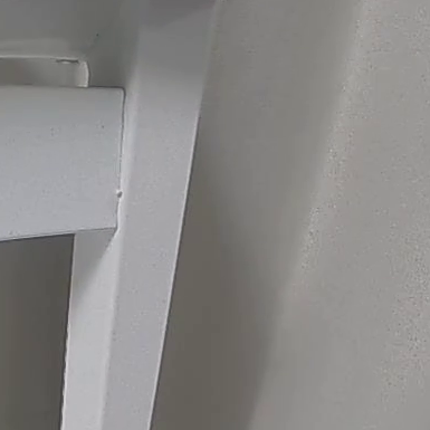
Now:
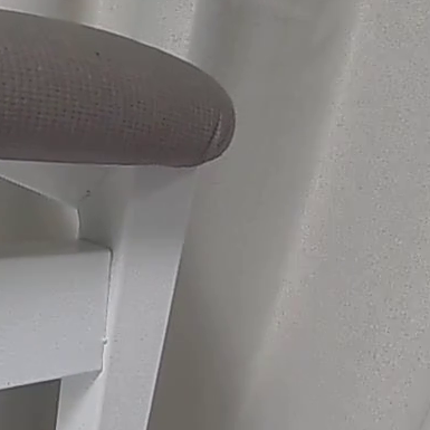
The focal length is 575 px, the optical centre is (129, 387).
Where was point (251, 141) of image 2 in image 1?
[274, 43]
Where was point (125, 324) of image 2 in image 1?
[143, 173]
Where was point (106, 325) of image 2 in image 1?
[121, 175]
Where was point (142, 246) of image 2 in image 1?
[157, 84]
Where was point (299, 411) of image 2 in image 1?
[333, 339]
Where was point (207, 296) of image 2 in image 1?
[232, 216]
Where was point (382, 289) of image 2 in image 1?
[418, 203]
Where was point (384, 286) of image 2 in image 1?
[420, 199]
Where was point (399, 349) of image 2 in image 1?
out of view
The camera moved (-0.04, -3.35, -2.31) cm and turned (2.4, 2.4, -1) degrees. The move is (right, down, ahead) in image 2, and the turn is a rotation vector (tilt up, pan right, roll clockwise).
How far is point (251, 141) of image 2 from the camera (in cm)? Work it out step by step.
Same point in image 1: (274, 43)
Lens distortion: too large to triangulate
Depth by eye ~ 36.1 cm
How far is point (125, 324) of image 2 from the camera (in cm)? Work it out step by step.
Same point in image 1: (143, 173)
Lens distortion: too large to triangulate
Depth by eye ~ 18.1 cm
